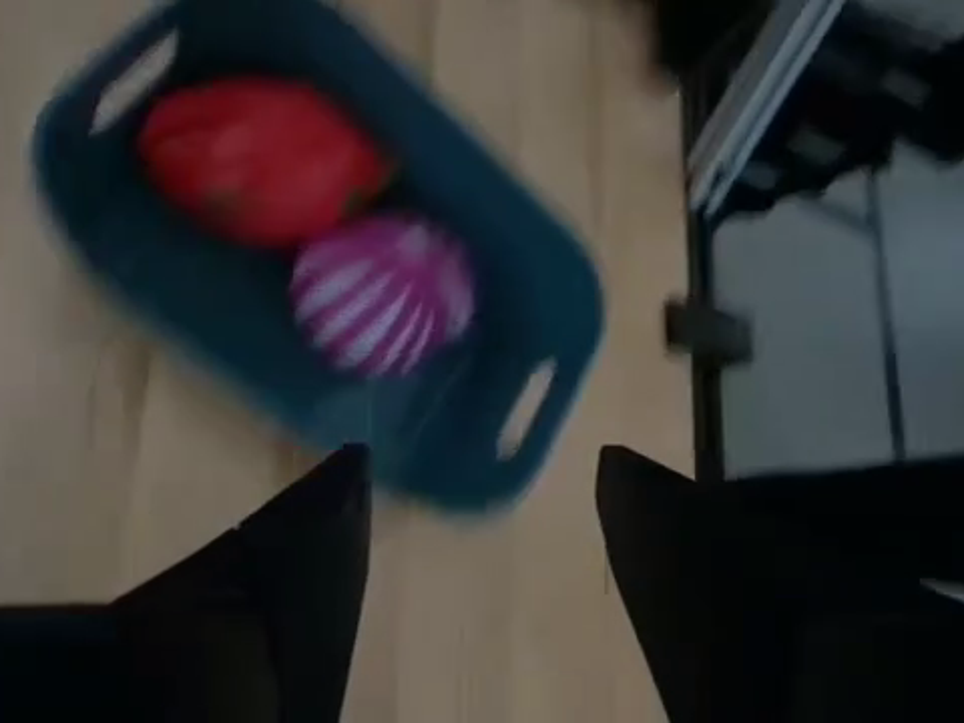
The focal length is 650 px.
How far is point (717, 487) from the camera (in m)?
0.306
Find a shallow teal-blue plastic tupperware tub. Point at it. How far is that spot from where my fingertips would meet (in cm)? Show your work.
Where the fingertips would meet: at (486, 482), depth ≈ 11.0 cm
Shallow teal-blue plastic tupperware tub: at (205, 288), depth ≈ 20.9 cm
Forward = object depth - fingertip depth = 20.9 - 11.0 = 9.9 cm
Right of the fingertips ≈ -8.1 cm
Down from the fingertips ≈ -4.5 cm
Total distance = sqrt(forward^2 + right^2 + down^2) = sqrt(9.9^2 + (-8.1)^2 + (-4.5)^2) = 13.6 cm
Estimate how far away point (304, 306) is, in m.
0.202
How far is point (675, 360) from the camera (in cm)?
30.9
